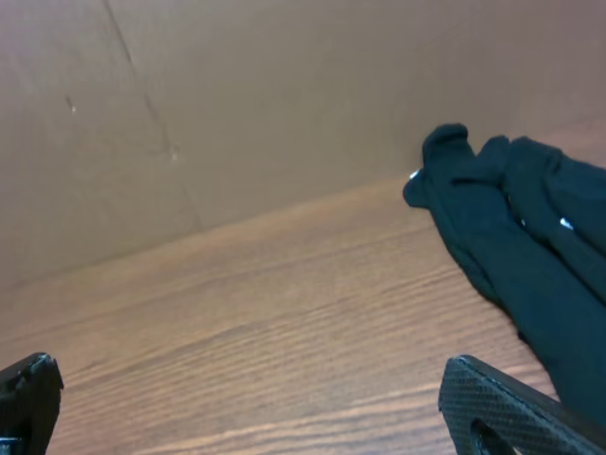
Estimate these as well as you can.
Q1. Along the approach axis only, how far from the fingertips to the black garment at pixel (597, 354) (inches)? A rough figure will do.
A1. Along the tool axis, the black garment at pixel (597, 354) sits beyond the tool tip by 5 in.

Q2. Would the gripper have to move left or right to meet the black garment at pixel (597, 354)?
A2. Measured against the claw, the black garment at pixel (597, 354) lies right.

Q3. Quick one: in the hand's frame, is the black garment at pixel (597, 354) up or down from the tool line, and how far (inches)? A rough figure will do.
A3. The up/down offset of the black garment at pixel (597, 354) from the tool axis, in the gripper frame, is 4 in down.

